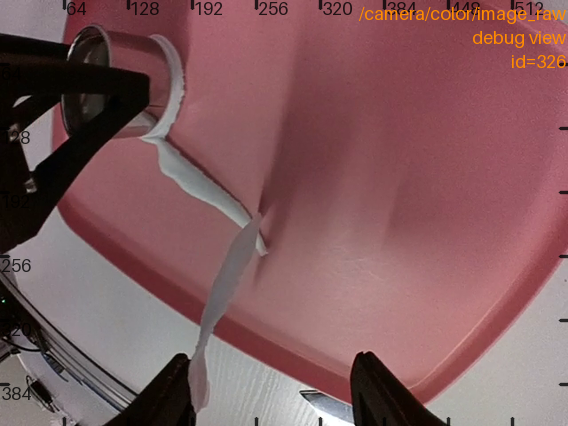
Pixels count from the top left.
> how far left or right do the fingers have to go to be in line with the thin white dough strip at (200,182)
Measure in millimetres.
left by 43mm
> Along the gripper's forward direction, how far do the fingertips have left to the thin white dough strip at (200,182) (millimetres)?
86mm
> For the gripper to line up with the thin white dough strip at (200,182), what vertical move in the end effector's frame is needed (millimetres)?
up by 33mm
